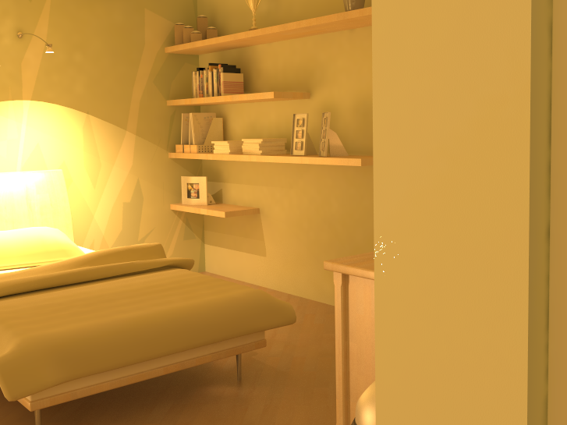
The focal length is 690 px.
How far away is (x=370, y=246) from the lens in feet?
13.7

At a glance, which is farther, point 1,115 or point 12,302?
point 1,115

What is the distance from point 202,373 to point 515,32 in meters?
2.58

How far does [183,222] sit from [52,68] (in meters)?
1.52

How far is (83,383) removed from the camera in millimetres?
2606

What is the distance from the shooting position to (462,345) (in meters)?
1.22

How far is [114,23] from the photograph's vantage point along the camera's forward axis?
4986 millimetres

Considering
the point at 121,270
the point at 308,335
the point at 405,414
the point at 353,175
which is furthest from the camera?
the point at 353,175

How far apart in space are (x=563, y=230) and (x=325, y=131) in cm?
302

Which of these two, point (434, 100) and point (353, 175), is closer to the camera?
point (434, 100)

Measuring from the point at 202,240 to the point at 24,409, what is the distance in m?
2.75

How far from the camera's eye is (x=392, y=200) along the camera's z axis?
1.31m

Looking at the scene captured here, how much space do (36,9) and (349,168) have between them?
236cm

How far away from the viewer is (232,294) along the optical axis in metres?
3.06

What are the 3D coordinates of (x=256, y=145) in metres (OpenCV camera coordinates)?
(-0.18, -0.44, 4.51)

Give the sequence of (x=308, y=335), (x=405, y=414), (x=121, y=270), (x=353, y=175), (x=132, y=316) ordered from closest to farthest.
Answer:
(x=405, y=414) → (x=132, y=316) → (x=121, y=270) → (x=308, y=335) → (x=353, y=175)

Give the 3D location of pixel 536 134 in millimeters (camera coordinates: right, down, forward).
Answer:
(402, -124, 1084)

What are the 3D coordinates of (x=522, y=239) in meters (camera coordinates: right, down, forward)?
(0.38, 0.04, 1.10)

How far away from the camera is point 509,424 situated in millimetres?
1158

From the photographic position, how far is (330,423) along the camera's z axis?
2.72m

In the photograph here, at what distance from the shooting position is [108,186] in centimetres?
507

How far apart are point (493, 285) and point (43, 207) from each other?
13.1 ft

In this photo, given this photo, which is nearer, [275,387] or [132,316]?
[132,316]
